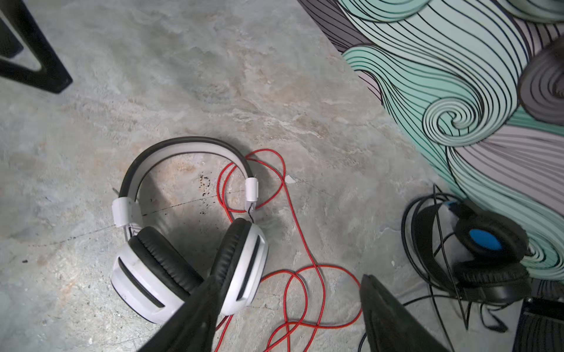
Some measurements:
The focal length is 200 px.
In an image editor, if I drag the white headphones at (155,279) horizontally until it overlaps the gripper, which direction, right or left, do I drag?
Right.
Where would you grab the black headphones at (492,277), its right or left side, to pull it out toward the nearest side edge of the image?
Right.
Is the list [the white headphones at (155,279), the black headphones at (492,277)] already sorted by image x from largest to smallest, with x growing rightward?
No.
